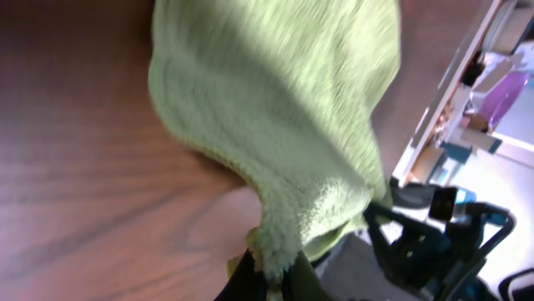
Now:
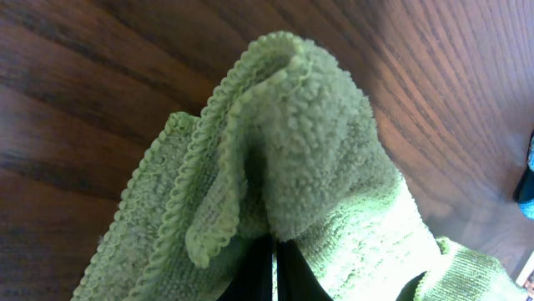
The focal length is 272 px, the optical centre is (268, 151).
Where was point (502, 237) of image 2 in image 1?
[439, 19]
